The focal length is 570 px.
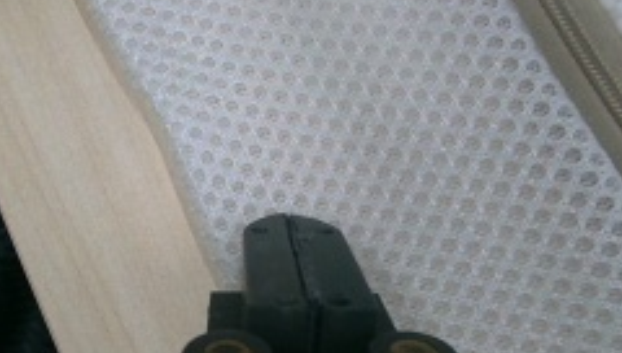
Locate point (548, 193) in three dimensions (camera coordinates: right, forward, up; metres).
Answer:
(0.044, 0.111, -0.003)

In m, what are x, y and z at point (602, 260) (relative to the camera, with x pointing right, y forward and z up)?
(0.053, 0.109, -0.016)

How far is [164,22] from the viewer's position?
124 millimetres

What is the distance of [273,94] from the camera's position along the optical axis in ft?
0.39

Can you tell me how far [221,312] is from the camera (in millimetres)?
79

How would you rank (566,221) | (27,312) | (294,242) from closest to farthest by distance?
(294,242) → (566,221) → (27,312)

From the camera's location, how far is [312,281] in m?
0.07

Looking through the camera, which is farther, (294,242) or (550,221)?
(550,221)

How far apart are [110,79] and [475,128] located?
7.7 cm

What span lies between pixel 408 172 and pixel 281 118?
0.03 m

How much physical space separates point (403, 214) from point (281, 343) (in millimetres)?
51

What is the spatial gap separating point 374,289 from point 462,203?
0.02 m

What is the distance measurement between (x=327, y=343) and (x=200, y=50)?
0.248 ft

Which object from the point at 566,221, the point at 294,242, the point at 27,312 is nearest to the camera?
the point at 294,242

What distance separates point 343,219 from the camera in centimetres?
11.5

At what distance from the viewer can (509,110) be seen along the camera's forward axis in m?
0.12

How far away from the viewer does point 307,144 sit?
4.61 inches

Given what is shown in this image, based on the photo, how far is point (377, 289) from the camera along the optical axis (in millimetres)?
112

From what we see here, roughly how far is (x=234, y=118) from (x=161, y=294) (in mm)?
40

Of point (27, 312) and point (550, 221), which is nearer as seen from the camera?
point (550, 221)

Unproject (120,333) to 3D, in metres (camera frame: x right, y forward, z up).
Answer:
(-0.040, 0.112, -0.033)

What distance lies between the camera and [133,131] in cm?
12.0

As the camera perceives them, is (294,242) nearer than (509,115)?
Yes
